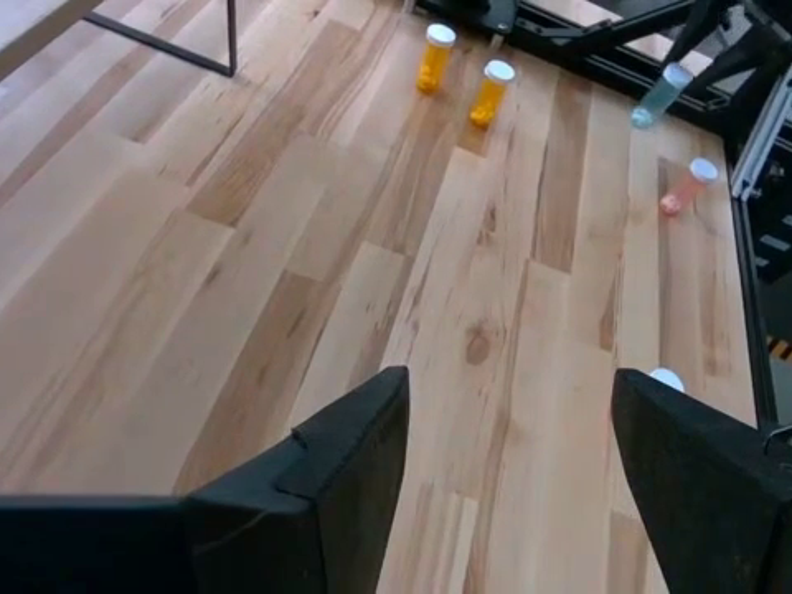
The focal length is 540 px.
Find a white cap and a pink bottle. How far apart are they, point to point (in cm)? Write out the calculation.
White cap: pixel (441, 35), depth ≈ 49.8 cm
Pink bottle: pixel (702, 175), depth ≈ 51.7 cm
Gap across the image ≈ 28.2 cm
Depth gap = 51.7 - 49.8 = 1.9 cm
Straight-line distance = √(gap across the image² + depth gap²) = √(28.2² + 1.9²) = 28.3 cm
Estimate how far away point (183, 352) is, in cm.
34.0
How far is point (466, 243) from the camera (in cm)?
45.7
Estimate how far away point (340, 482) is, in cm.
6.3
